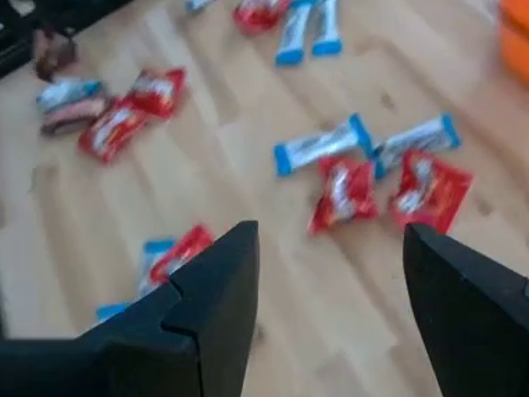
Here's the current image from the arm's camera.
Q: tcp to the red crinkly packet at (347, 203) along the approach axis, how far
(in inches)
A: 11
Q: State whether the red crinkly packet at (347, 203) appears left or right of the gripper.
A: right
